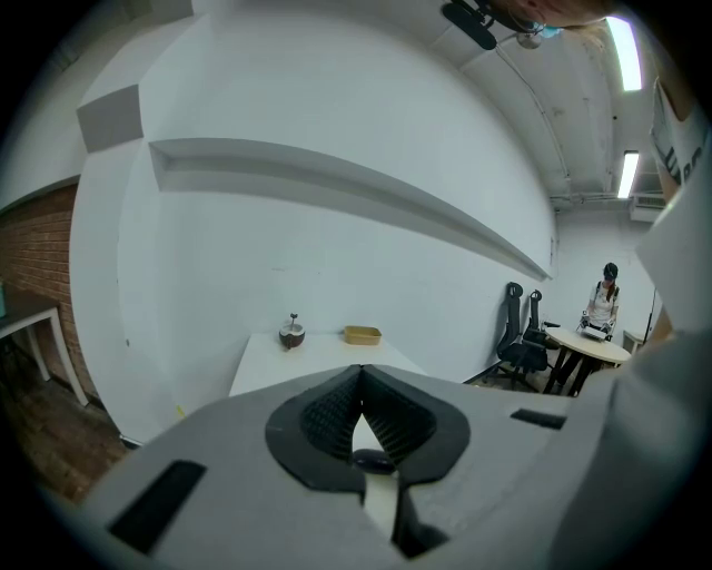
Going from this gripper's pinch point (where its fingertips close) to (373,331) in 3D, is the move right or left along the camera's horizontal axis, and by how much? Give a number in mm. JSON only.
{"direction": "right", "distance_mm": 69}

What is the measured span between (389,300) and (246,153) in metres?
0.975

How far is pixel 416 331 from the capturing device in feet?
3.418

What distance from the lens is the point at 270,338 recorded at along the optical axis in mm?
650

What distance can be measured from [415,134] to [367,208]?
0.491 meters

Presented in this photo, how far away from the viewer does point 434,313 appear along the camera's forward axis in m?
1.086

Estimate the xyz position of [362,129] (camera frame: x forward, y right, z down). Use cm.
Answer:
(57.6, 1.8, -66.3)

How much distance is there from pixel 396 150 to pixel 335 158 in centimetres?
30.7

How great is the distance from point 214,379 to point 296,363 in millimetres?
543

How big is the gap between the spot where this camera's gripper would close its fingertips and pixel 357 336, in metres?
0.659

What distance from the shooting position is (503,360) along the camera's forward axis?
1.667 meters

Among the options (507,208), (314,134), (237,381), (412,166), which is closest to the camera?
(237,381)

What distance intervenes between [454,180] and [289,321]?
1175mm

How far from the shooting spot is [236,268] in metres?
0.618

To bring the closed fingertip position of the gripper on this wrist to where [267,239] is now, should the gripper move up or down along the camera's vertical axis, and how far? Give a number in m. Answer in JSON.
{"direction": "up", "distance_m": 0.238}

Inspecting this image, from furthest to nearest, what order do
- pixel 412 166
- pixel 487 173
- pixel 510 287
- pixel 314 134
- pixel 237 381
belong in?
pixel 510 287 > pixel 487 173 > pixel 412 166 > pixel 314 134 > pixel 237 381

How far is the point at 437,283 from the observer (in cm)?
105.5

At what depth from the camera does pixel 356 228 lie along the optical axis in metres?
0.791

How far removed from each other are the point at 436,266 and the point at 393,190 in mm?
549

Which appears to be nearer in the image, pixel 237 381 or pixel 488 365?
pixel 237 381

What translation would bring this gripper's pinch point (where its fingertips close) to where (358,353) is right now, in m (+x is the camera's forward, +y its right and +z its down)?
(0.560, -0.005, 0.239)

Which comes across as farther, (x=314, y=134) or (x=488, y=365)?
(x=488, y=365)

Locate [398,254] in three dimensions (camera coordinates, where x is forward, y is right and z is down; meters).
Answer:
(0.902, 0.224, -0.160)

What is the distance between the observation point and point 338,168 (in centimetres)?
63.8

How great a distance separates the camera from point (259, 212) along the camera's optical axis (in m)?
0.622

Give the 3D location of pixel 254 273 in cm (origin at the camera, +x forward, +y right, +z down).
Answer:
(64.9, -44.0, -4.3)
